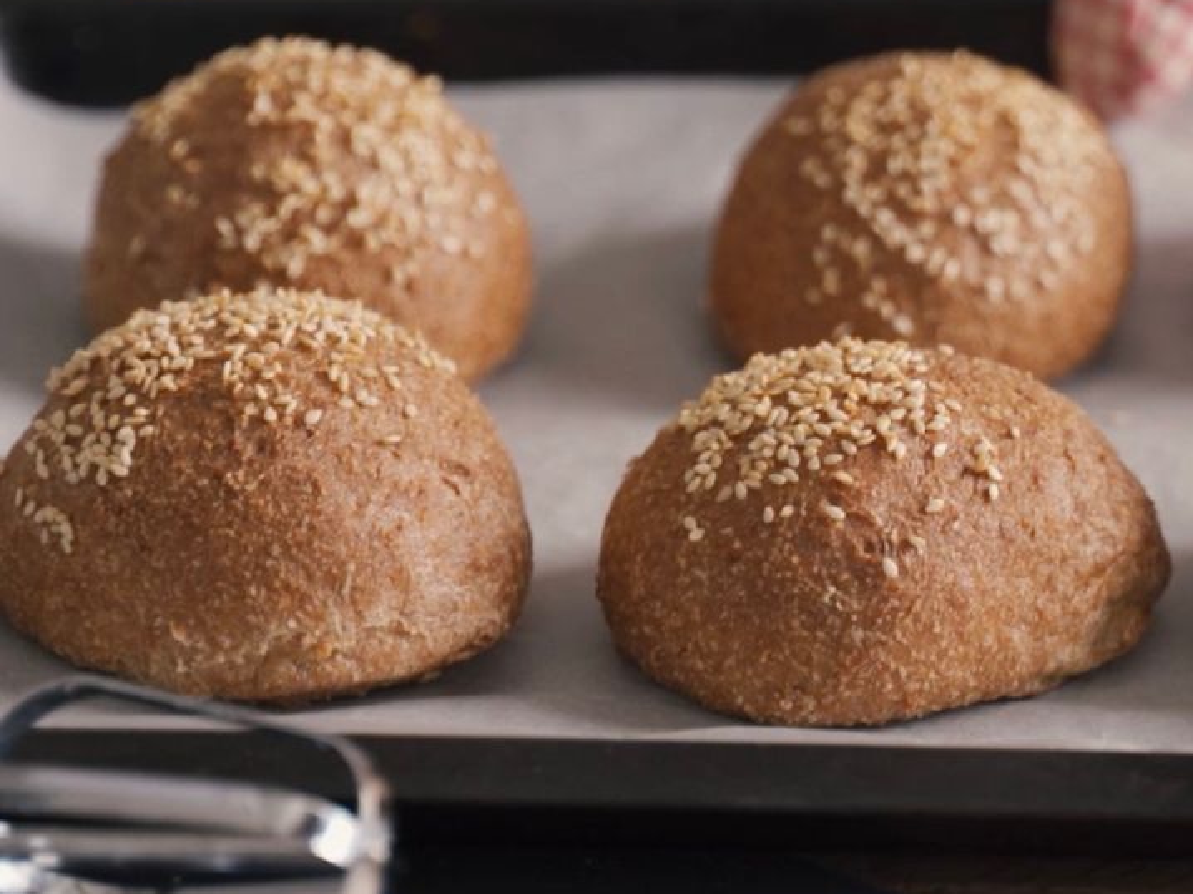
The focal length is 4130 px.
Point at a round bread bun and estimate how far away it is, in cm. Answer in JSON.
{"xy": [878, 539], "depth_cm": 73.0}
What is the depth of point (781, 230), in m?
0.873
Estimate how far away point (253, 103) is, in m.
0.873
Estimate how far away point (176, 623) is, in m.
0.727
